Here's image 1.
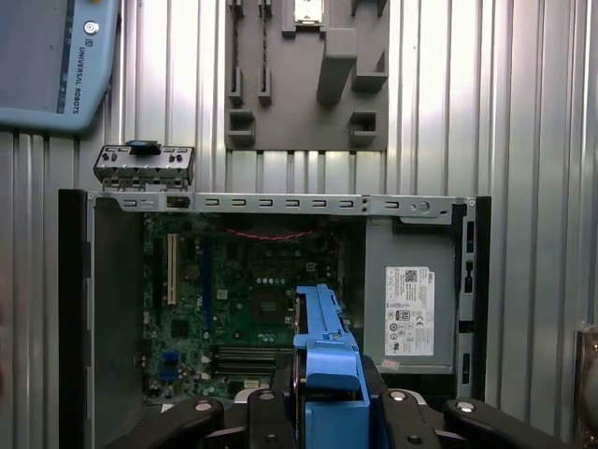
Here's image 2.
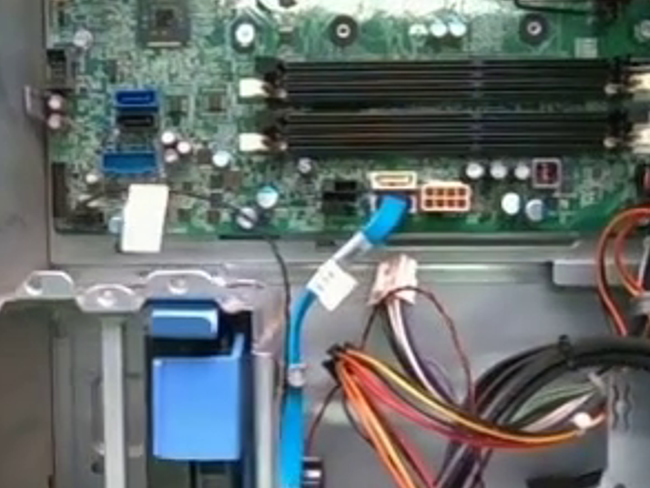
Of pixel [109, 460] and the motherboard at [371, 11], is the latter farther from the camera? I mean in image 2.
Yes.
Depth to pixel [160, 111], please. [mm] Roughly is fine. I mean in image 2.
About 354 mm.
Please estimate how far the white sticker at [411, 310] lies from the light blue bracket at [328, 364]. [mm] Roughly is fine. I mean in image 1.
I'd say 215 mm.
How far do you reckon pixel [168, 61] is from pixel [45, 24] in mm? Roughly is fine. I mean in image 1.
143 mm
